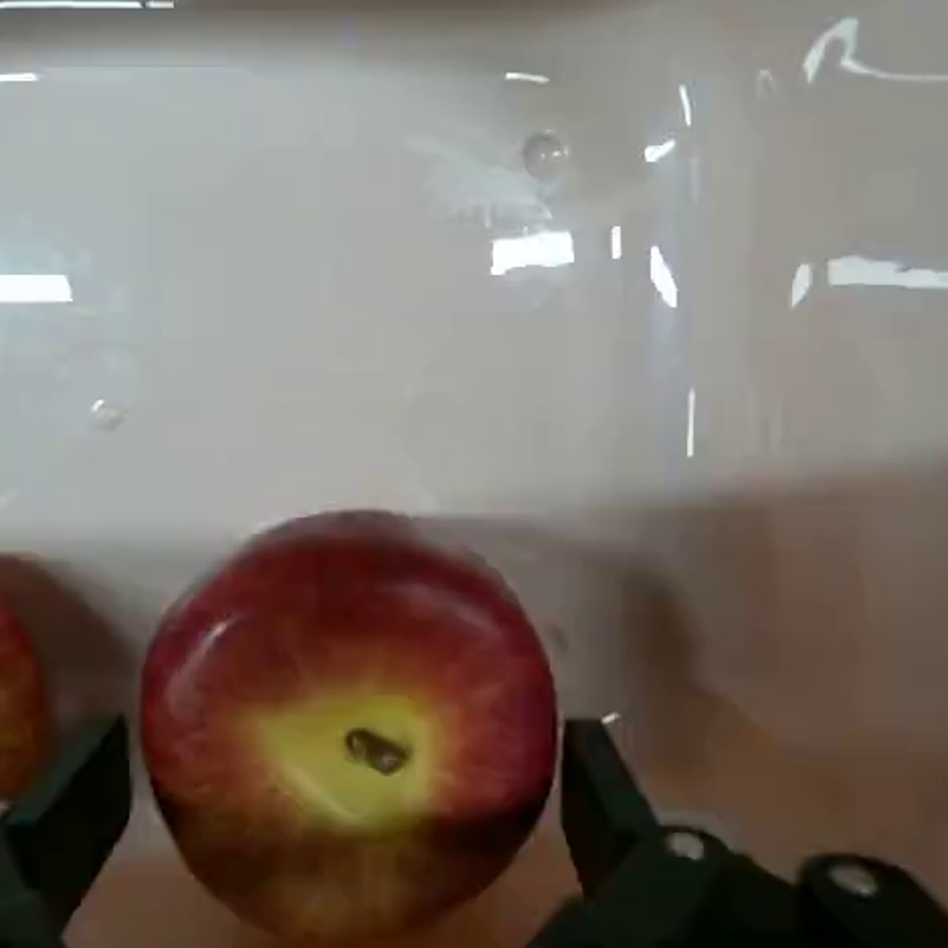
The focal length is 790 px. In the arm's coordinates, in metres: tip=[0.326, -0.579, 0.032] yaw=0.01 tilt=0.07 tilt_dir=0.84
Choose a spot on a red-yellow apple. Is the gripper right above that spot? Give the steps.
Red-yellow apple: at (350, 726)
Where the gripper would land: (350, 734)
Error right in the picture ≈ 0.001 m
Error up in the picture ≈ 0.017 m
Picture right, in the arm's axes = (cos(yaw), sin(yaw)) = (cos(0.01), sin(0.01)) = (1.000, 0.010)
Picture up, in the arm's axes = (-sin(yaw), cos(yaw)) = (-0.010, 1.000)
Move = error right × picture right + error up × picture up = 0.001 × (1.000, 0.010) + 0.017 × (-0.010, 1.000) = (0.001, 0.017) m
Goal = tip + move = (0.326, -0.579) + (0.001, 0.017) = (0.327, -0.562) m
Distance to move = √(0.001² + 0.017²) = 0.017 m
Lined up (within 0.02 m)? 0.017 < 0.02, so yes
